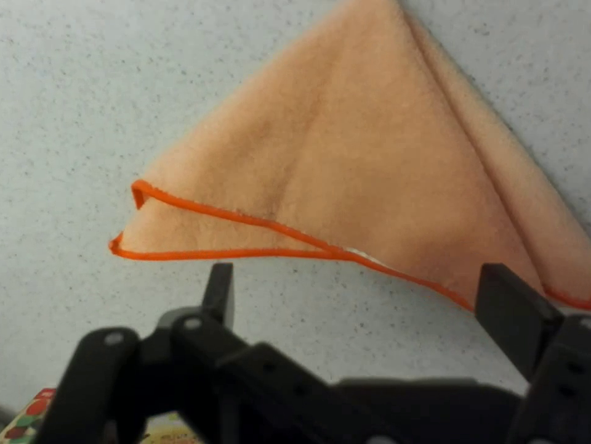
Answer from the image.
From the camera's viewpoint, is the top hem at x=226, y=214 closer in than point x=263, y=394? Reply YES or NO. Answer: NO
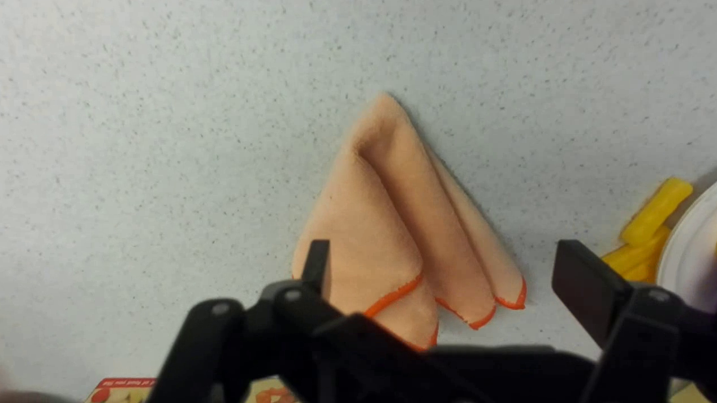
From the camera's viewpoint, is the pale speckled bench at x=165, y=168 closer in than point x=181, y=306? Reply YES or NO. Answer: YES
